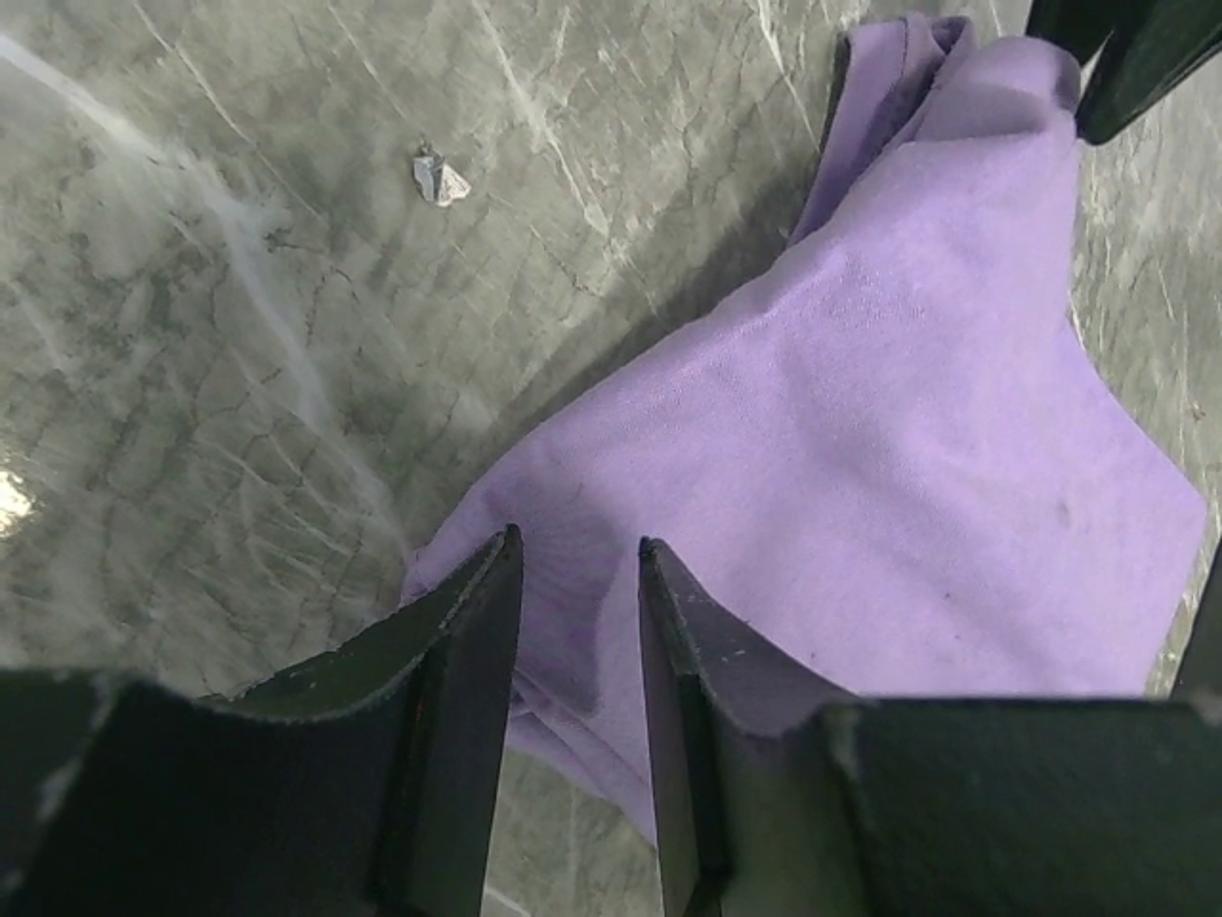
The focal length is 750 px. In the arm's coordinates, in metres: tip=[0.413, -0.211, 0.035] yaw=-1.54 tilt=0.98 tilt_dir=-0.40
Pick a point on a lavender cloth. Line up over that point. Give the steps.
Lavender cloth: at (884, 449)
Spot straight below the gripper: (553, 545)
Gap right in the picture ≈ 0.080 m
Gap up in the picture ≈ 0.021 m
Picture right, in the arm's axes = (cos(yaw), sin(yaw)) = (cos(-1.54), sin(-1.54)) = (0.031, -1.000)
Picture up, in the arm's axes = (-sin(yaw), cos(yaw)) = (1.000, 0.031)
Move = gap right × picture right + gap up × picture up = 0.080 × (0.031, -1.000) + 0.021 × (1.000, 0.031) = (0.023, -0.079) m
New position = tip + move = (0.413, -0.211) + (0.023, -0.079) = (0.436, -0.290) m
Distance to move = √(0.023² + (-0.079)²) = 0.082 m
Lined up already (within 0.02 m)? 0.082 ≥ 0.02, so no
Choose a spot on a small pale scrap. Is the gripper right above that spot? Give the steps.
Small pale scrap: at (443, 186)
Spot straight below the gripper: (553, 545)
Gap right in the picture ≈ -0.021 m
Gap up in the picture ≈ 0.074 m
Picture right, in the arm's axes = (cos(yaw), sin(yaw)) = (cos(-1.54), sin(-1.54)) = (0.031, -1.000)
Picture up, in the arm's axes = (-sin(yaw), cos(yaw)) = (1.000, 0.031)
Move = gap right × picture right + gap up × picture up = -0.021 × (0.031, -1.000) + 0.074 × (1.000, 0.031) = (0.073, 0.023) m
New position = tip + move = (0.413, -0.211) + (0.073, 0.023) = (0.486, -0.188) m
Distance to move = √(0.073² + 0.023²) = 0.077 m
Lined up (within 0.02 m)? 0.077 ≥ 0.02, so no
